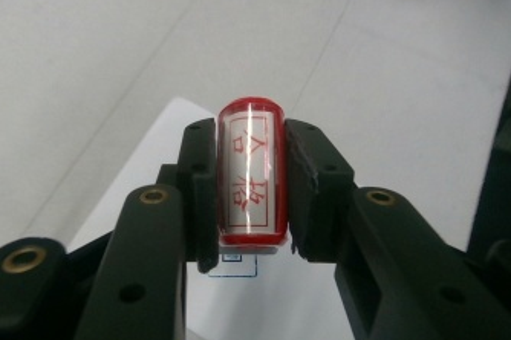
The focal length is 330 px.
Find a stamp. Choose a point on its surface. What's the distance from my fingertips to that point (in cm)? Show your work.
Where the fingertips would meet: at (241, 164), depth ≈ 10.8 cm
Stamp: at (251, 175), depth ≈ 10.2 cm
Ahead = object depth - fingertip depth = 10.2 - 10.8 = -0.6 cm
Right of the fingertips ≈ 0.3 cm
Down from the fingertips ≈ 0.3 cm
Total distance = √(ahead² + right² + down²) = √((-0.6)² + 0.3² + 0.3²) = 0.7 cm
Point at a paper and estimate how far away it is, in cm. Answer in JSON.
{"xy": [162, 141], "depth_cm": 18.3}
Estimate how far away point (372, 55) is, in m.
0.206
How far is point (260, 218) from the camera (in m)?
0.100
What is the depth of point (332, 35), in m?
0.211
